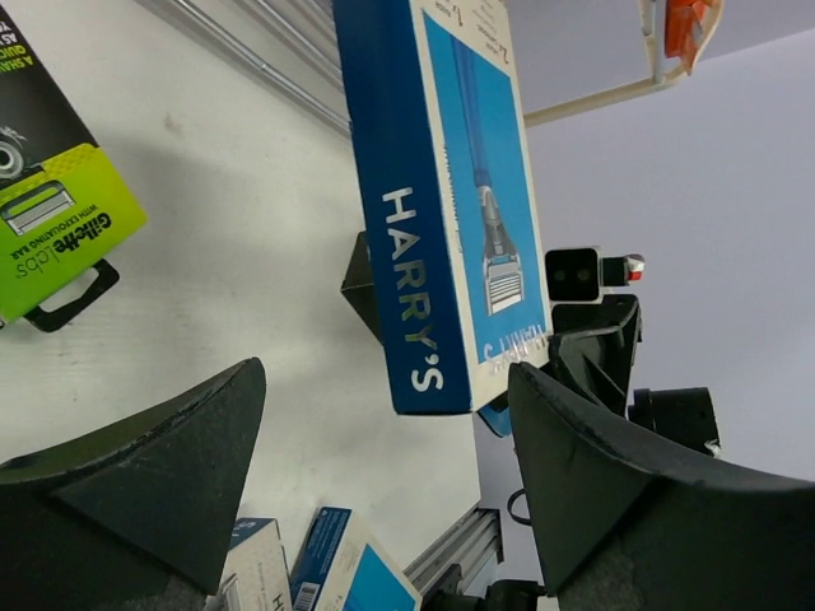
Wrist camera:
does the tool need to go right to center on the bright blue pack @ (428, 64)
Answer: yep
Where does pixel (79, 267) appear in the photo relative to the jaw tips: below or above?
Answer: Above.
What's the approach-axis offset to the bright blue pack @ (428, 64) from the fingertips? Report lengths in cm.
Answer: Roughly 10.1 cm.
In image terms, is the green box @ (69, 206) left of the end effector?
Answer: yep
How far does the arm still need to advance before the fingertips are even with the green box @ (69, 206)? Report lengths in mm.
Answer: Approx. 110 mm.
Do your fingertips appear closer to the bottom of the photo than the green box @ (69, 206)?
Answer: Yep.
